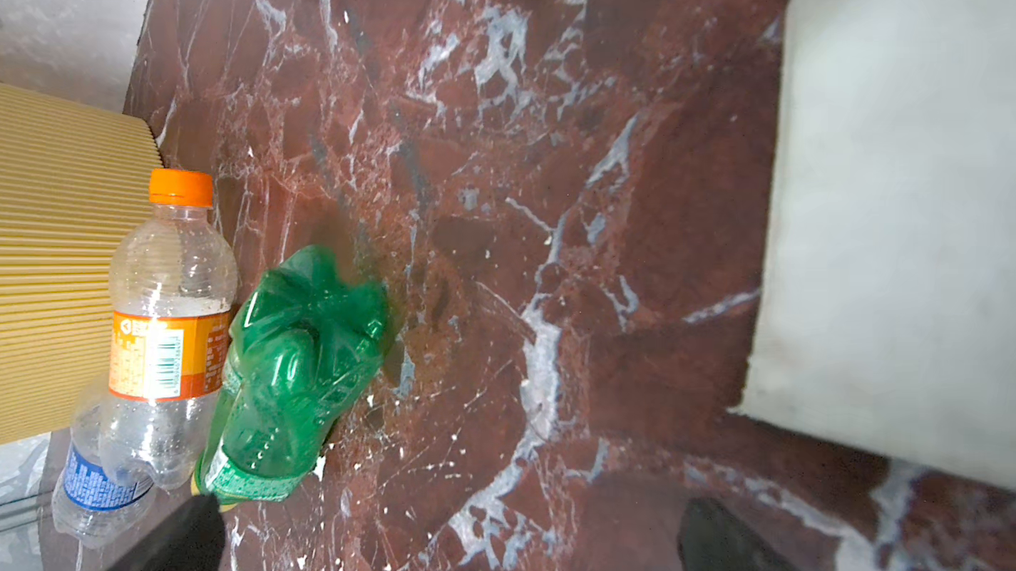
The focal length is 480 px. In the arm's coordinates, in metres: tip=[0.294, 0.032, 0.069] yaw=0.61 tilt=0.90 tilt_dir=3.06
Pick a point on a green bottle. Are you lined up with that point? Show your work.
Green bottle: at (307, 333)
Spot straight below the gripper: (585, 440)
Error right in the picture ≈ -0.081 m
Error up in the picture ≈ 0.026 m
Picture right, in the arm's axes = (cos(yaw), sin(yaw)) = (cos(0.61), sin(0.61)) = (0.820, 0.573)
Picture up, in the arm's axes = (-sin(yaw), cos(yaw)) = (-0.573, 0.820)
Move = error right × picture right + error up × picture up = -0.081 × (0.820, 0.573) + 0.026 × (-0.573, 0.820) = (-0.081, -0.025) m
New position = tip + move = (0.294, 0.032) + (-0.081, -0.025) = (0.213, 0.007) m
Length of the move = √((-0.081)² + (-0.025)²) = 0.085 m
Lined up (within 0.02 m)? 0.085 ≥ 0.02, so no
